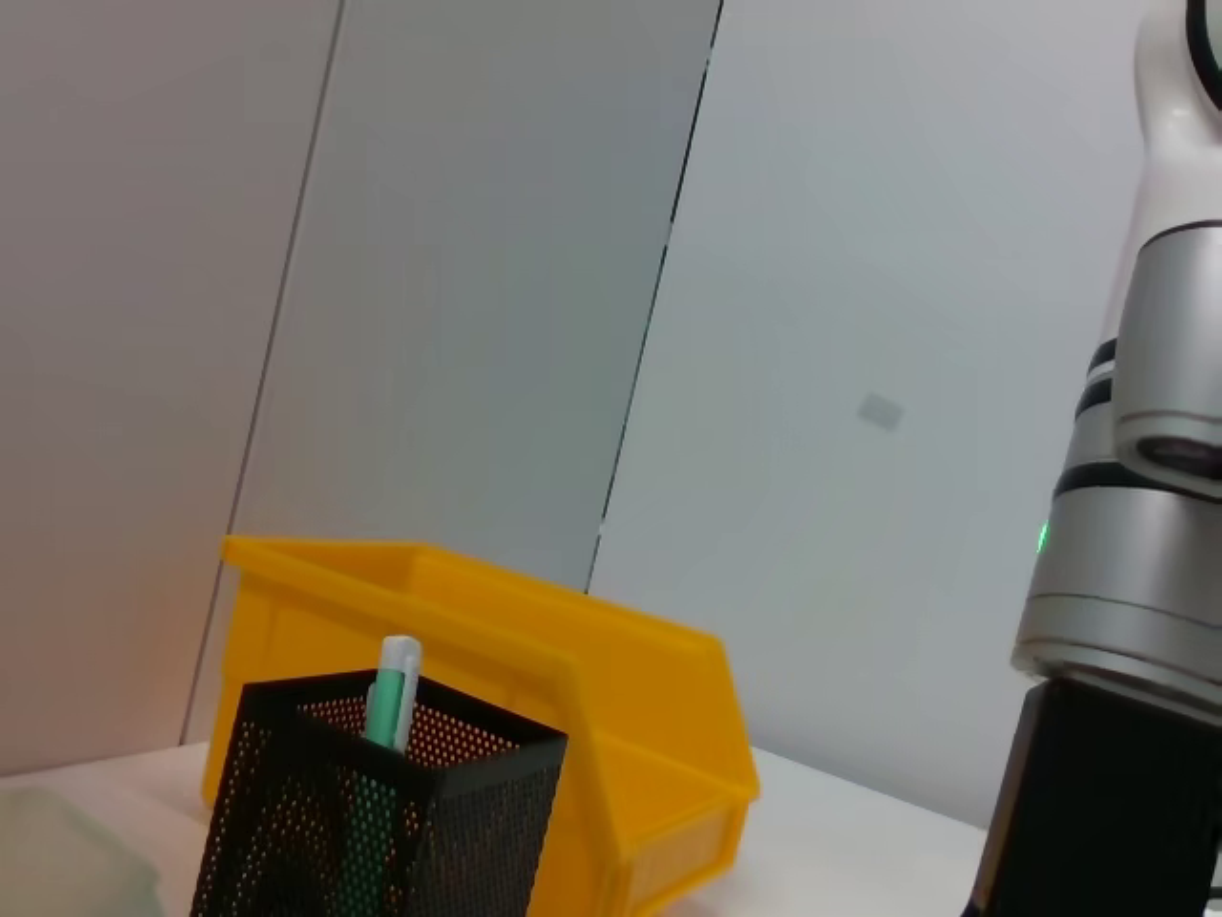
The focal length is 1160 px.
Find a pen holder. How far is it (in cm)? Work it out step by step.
Position in the image: (333, 826)
Edges: (220, 793), (554, 793)
Apparent span = 554 − 220 = 334 px
True span ≈ 9.7 cm
Distance = focal length × true span / apparent span = 1160 × 9.7 / 334 = 33.7 cm
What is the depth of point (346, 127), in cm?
60.4
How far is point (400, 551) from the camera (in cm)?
60.1
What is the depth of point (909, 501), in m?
0.876
